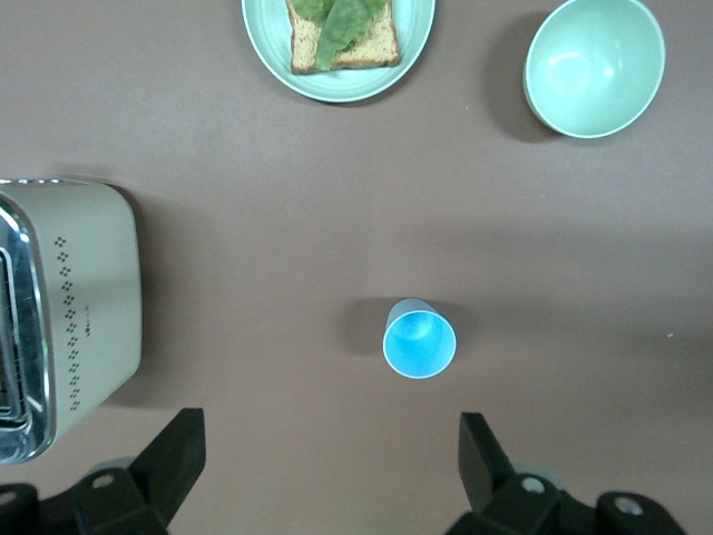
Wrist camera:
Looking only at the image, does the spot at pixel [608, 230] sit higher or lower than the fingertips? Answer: higher
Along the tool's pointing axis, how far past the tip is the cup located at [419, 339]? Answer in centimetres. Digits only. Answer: 37.7
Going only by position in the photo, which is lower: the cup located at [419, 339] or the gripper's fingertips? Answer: the gripper's fingertips
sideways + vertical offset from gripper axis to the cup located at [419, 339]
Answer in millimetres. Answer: right 84 and down 55
